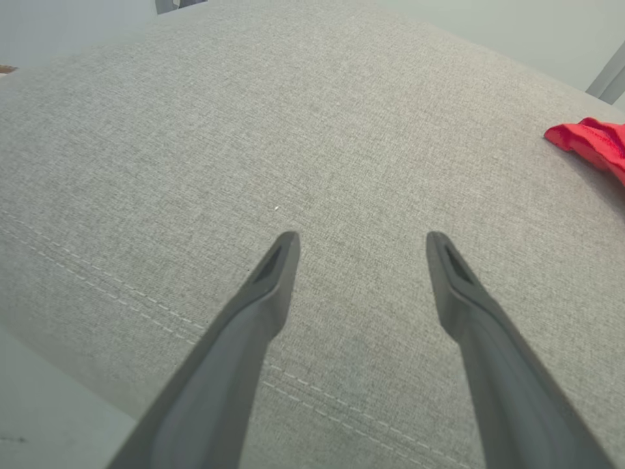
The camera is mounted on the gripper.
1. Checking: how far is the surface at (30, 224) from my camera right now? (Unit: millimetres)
Approximately 169 mm
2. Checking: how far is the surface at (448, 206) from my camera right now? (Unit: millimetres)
Approximately 183 mm
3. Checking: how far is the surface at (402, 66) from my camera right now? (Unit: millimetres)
Approximately 273 mm
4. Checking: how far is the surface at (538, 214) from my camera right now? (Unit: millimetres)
Approximately 185 mm
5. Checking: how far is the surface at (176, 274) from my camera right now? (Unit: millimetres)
Approximately 157 mm
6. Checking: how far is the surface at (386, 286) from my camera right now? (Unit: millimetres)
Approximately 156 mm
